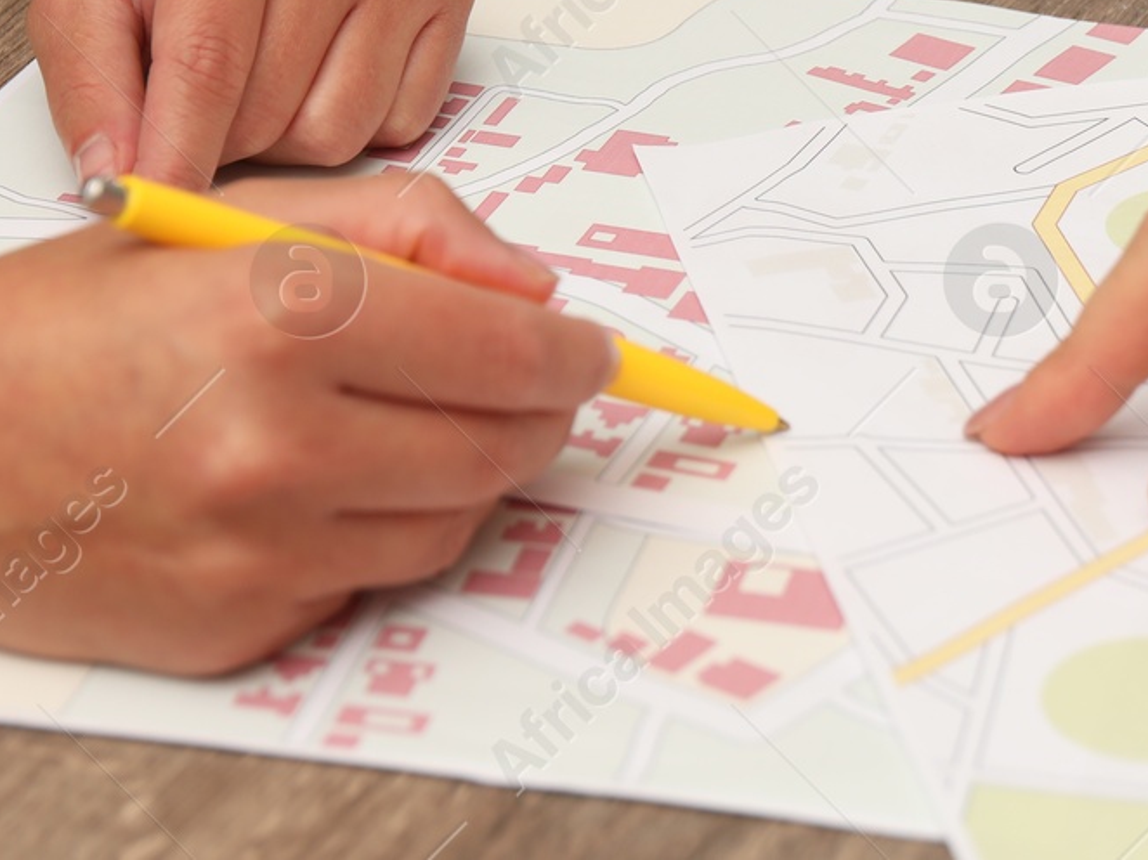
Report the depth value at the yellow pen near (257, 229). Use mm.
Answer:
647 mm
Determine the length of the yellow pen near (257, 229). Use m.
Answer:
0.124 m
